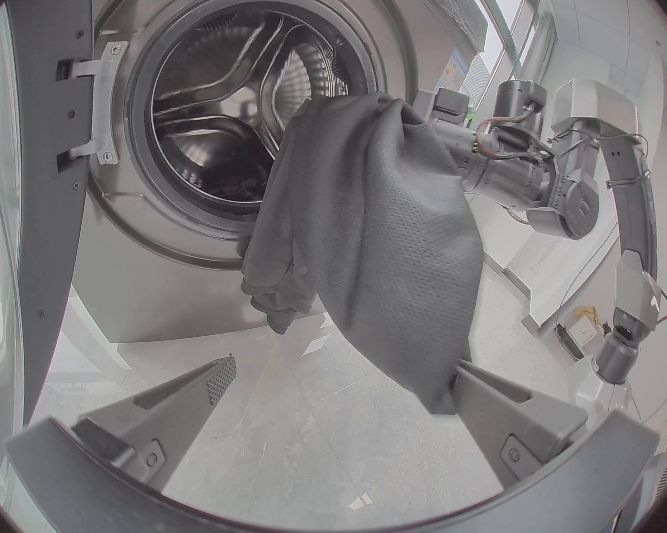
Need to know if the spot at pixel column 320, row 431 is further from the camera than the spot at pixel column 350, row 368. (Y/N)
N.
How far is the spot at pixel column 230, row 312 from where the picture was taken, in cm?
40.2 cm.
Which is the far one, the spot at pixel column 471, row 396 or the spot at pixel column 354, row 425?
The spot at pixel column 354, row 425.
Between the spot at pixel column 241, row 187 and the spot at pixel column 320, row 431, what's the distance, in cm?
55.3 cm.
